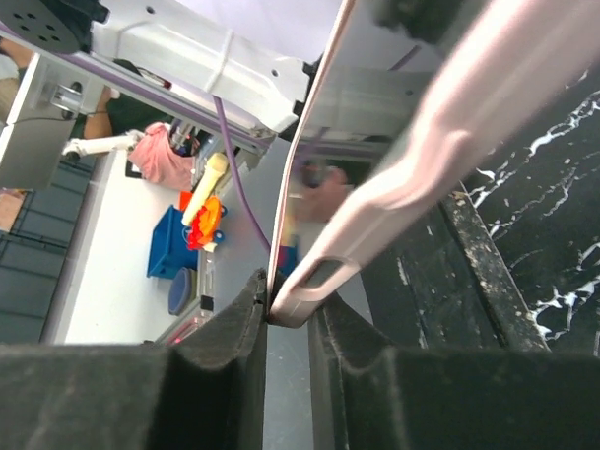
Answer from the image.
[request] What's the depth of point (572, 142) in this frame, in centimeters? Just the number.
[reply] 30.9
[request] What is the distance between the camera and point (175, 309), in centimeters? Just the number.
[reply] 221.2
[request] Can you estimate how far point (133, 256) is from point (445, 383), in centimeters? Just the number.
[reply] 258.0
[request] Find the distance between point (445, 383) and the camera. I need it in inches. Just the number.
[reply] 1.3
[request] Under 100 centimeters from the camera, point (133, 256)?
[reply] no
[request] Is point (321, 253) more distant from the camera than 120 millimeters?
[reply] no
